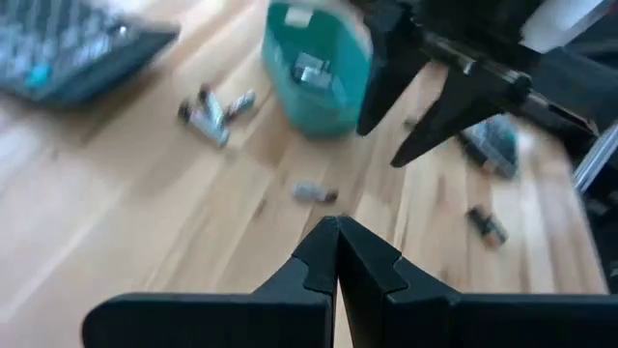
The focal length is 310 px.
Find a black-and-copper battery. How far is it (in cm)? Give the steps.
Position in the image: (490, 228)
Opposite edges: (475, 207), (501, 245)
Apparent size = √((501 - 475)² + (245 - 207)²) = 46 px
Actual size ≈ 5.0 cm
Depth = focal length · actual size / apparent size = 310 · 5.0 / 46 = 33.7 cm
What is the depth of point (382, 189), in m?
0.33
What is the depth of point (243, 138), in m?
0.29
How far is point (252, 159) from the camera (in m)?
0.29
